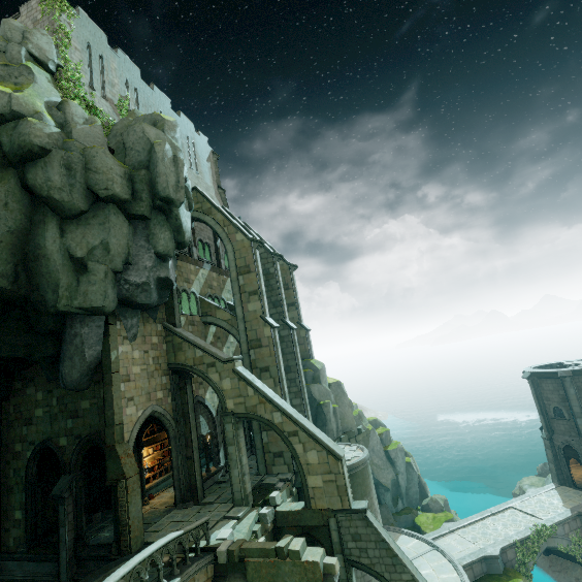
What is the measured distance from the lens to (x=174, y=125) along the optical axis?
68.4 feet

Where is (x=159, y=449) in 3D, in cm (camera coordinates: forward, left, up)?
(2234, 889, -1067)

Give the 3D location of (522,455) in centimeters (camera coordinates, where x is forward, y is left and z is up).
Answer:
(7309, -5061, -3597)

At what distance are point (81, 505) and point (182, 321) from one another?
1074 cm

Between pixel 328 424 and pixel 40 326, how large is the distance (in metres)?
20.8

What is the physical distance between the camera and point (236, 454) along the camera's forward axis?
696 inches

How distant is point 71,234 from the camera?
15703 millimetres

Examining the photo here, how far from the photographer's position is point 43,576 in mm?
15638

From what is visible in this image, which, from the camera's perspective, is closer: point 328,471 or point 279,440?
point 328,471

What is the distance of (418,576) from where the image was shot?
14815 mm

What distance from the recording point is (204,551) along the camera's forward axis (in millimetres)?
13559

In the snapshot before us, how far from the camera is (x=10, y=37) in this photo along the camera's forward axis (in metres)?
16.9

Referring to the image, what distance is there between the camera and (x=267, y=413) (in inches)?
692

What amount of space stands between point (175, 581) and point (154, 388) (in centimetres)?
924

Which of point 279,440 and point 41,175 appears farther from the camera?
point 279,440

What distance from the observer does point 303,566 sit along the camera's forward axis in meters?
12.1

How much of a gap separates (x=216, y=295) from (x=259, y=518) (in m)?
16.0

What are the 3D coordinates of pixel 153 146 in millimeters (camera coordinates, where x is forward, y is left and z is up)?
(18418, 7769, 8164)

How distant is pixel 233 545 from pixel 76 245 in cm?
1481

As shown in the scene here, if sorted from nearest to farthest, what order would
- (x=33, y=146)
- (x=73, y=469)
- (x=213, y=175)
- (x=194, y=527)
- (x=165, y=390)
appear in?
(x=194, y=527) → (x=33, y=146) → (x=73, y=469) → (x=165, y=390) → (x=213, y=175)

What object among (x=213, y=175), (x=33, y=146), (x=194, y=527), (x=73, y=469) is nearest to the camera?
(x=194, y=527)

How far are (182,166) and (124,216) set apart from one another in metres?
4.51
